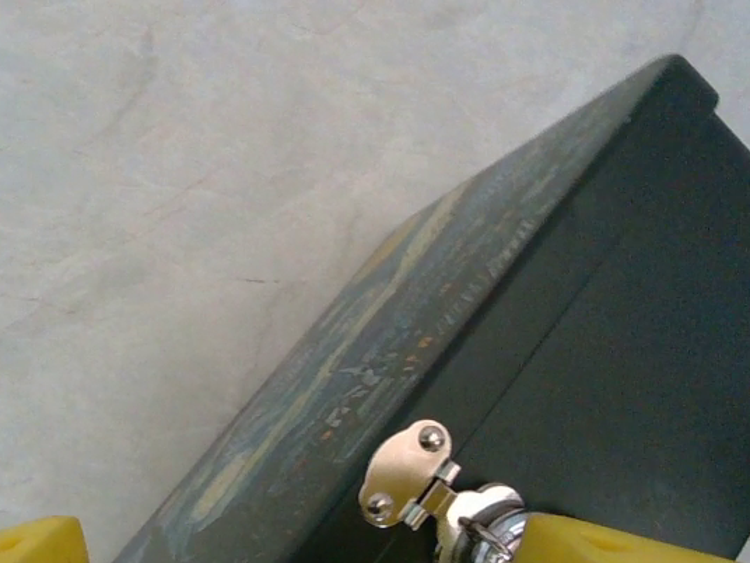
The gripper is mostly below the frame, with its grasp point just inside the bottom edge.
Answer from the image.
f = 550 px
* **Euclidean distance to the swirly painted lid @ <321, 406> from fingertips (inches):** 2.5
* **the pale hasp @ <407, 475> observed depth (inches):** 4.3
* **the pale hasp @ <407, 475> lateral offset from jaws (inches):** 0.8 to the right
